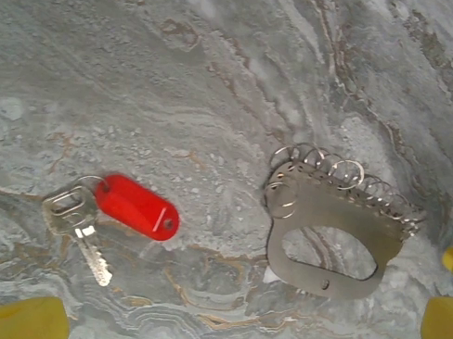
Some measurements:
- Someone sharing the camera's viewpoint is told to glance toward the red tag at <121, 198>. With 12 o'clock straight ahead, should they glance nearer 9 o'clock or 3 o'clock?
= 9 o'clock
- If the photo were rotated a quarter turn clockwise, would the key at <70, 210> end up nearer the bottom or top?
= top
